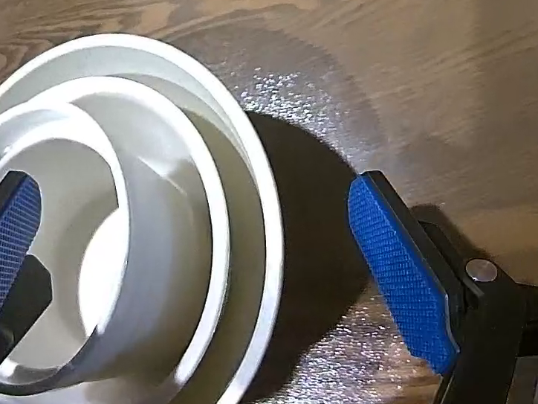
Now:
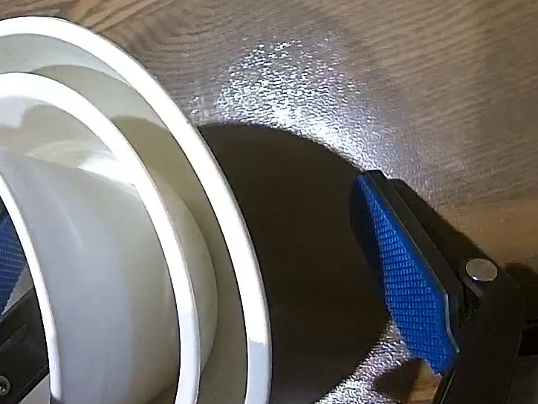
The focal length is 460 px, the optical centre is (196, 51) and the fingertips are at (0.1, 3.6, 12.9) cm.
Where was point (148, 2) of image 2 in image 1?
[168, 31]
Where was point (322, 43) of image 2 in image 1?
[324, 76]
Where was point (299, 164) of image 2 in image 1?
[301, 176]
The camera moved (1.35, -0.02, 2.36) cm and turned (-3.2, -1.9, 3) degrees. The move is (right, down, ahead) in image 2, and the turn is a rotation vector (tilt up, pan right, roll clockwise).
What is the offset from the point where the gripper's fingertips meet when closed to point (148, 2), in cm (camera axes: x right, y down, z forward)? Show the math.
Match in image 1: (168, 31)
Lens distortion: small
With the camera's turn undone = (168, 31) rotated by (3.2, 1.9, -3) degrees = (182, 6)
Shift in x = 182 − 148 = 34 px
Pixels from centre = 182 − 196 = -14 px
Depth = (focal length × move right − pixels from centre × move ahead) ÷ shift = (460 × 1.35 − (-14) × 2.36) ÷ 34 = (621 − (-33.04)) ÷ 34 = 654.04 ÷ 34 = 19.2 cm
Right of the camera = (x − centre x) × depth ÷ focal length = (148 − 196) × 19.2 ÷ 460 = -2.0 cm
Down from the camera = (y − centre y) × depth ÷ focal length = (2 − 51) × 19.2 ÷ 460 = -2.0 cm
Offset = (right, down, depth) − fingertips = (-2.0, -2.0, 19.2) − (0.1, 3.6, 12.9) = (-2.1, -5.6, 6.3) cm
Between the fingers? no
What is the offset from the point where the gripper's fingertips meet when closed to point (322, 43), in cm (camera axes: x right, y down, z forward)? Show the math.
Match in image 1: (324, 76)
Lens distortion: small
With the camera's turn undone = (324, 76) rotated by (3.2, 1.9, -3) degrees = (341, 43)
Shift in x = 341 − 322 = 19 px
Pixels from centre = 341 − 196 = 145 px
Depth = (focal length × move right − pixels from centre × move ahead) ÷ shift = (460 × 1.35 − 145 × 2.36) ÷ 19 = (621 − 342.2) ÷ 19 = 278.8 ÷ 19 = 14.7 cm
Right of the camera = (x − centre x) × depth ÷ focal length = (322 − 196) × 14.7 ÷ 460 = 4.0 cm
Down from the camera = (y − centre y) × depth ÷ focal length = (43 − 51) × 14.7 ÷ 460 = -0.3 cm
Offset = (right, down, depth) − fingertips = (4.0, -0.3, 14.7) − (0.1, 3.6, 12.9) = (3.9, -3.9, 1.8) cm
Between the fingers? no
